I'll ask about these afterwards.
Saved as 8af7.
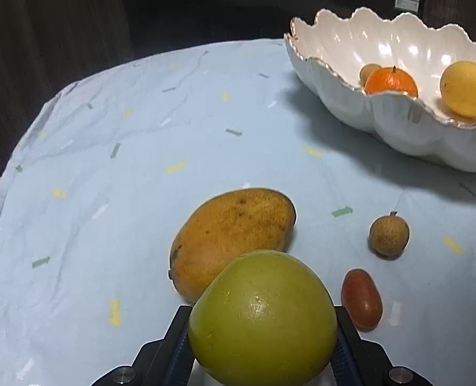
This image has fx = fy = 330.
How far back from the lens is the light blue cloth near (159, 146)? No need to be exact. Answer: About 254 mm
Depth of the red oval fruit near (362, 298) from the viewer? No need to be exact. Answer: About 132 mm
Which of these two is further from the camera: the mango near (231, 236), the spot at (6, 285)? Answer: The spot at (6, 285)
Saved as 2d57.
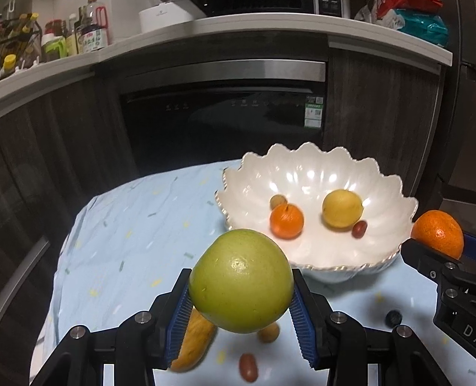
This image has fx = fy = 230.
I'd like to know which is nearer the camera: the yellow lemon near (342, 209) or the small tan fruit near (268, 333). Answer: The small tan fruit
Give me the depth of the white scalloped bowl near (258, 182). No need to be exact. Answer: About 376 mm
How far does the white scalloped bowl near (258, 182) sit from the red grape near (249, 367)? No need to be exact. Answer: About 275 mm
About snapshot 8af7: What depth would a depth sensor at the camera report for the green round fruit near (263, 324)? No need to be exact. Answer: About 81 mm
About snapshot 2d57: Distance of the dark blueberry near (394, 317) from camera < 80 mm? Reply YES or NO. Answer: NO
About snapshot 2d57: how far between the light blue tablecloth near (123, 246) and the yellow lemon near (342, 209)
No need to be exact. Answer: About 318 mm
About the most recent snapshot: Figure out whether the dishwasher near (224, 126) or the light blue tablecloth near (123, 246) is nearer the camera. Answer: The light blue tablecloth
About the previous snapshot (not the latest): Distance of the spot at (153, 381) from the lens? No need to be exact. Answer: About 69 mm
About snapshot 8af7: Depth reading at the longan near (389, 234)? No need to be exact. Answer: About 153 mm
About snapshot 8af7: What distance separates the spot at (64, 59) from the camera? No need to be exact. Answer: About 539 mm
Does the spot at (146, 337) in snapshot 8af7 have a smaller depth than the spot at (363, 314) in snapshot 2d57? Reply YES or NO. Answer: YES
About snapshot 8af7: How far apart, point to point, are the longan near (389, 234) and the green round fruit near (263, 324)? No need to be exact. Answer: About 102 mm
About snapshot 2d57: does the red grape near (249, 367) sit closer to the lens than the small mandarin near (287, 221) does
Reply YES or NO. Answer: YES
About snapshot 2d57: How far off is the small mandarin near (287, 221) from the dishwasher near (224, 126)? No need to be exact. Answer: About 392 mm
